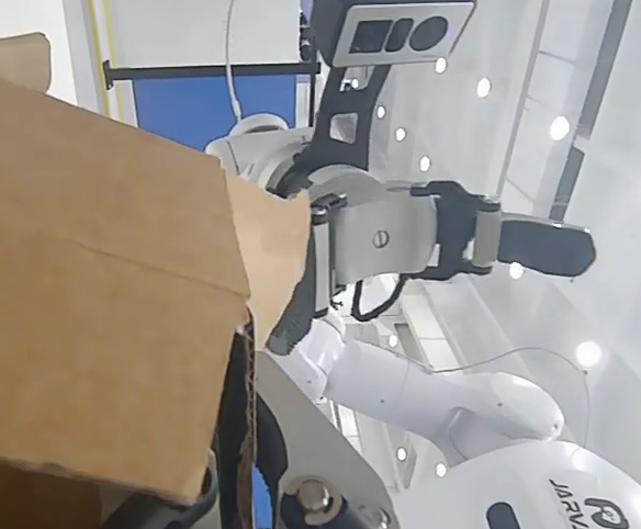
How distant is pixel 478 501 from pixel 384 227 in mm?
337

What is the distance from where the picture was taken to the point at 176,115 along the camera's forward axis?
297.8 centimetres

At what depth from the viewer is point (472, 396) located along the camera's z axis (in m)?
0.64

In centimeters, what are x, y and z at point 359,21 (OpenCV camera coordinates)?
(1.6, -10.3, 24.7)

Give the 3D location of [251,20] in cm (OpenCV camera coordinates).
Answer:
(-34.9, -120.7, 281.8)

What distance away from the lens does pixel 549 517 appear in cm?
42.8

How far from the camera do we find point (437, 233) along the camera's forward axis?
0.28 meters

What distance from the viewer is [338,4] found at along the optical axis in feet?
0.80

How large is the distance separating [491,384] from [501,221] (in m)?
0.44

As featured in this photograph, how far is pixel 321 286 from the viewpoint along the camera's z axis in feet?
0.85

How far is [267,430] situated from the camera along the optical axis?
0.10 metres

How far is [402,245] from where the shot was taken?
0.27 meters

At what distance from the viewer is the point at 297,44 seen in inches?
114.83

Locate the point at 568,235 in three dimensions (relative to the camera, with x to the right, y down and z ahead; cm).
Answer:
(10.4, -1.1, 24.1)
